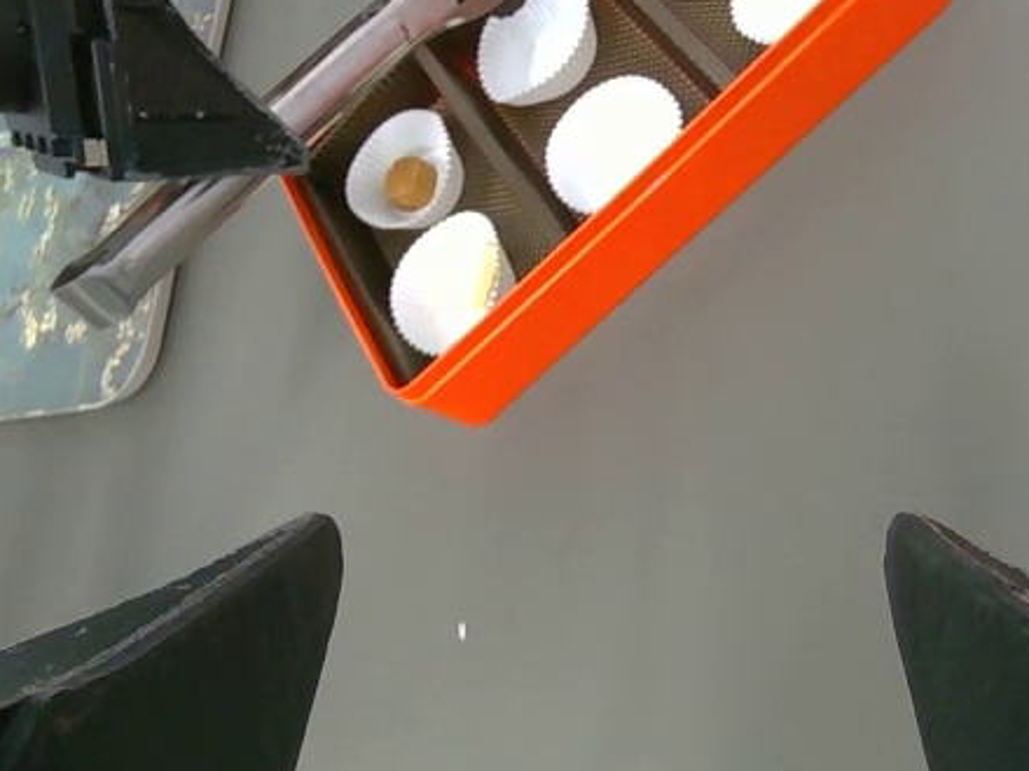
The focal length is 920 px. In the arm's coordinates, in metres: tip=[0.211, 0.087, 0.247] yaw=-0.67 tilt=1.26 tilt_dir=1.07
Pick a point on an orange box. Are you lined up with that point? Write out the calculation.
Orange box: at (798, 82)
Spot straight below the gripper: (914, 645)
Error right in the image ≈ -0.016 m
Error up in the image ≈ 0.236 m
Image right, in the arm's axes = (cos(yaw), sin(yaw)) = (cos(-0.67), sin(-0.67)) = (0.784, -0.621)
Image up, in the arm's axes = (-sin(yaw), cos(yaw)) = (0.621, 0.784)
Move = error right × image right + error up × image up = -0.016 × (0.784, -0.621) + 0.236 × (0.621, 0.784) = (0.134, 0.195) m
Goal = tip + move = (0.211, 0.087) + (0.134, 0.195) = (0.345, 0.282) m
Length of the move = √(0.134² + 0.195²) = 0.237 m
Lined up (within 0.02 m)? 0.237 ≥ 0.02, so no
